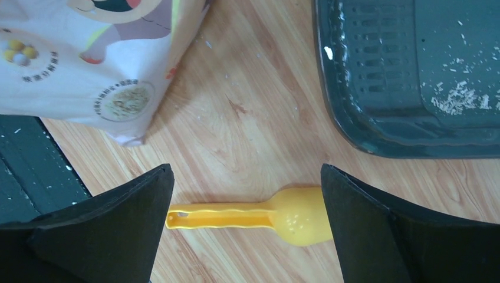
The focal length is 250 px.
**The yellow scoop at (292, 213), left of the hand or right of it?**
right

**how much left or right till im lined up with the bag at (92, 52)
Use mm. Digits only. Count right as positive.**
-102

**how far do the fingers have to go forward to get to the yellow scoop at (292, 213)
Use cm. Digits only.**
2

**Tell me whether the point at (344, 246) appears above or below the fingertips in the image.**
below

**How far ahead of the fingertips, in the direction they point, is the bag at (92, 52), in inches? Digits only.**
3

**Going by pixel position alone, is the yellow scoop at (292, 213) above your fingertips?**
no

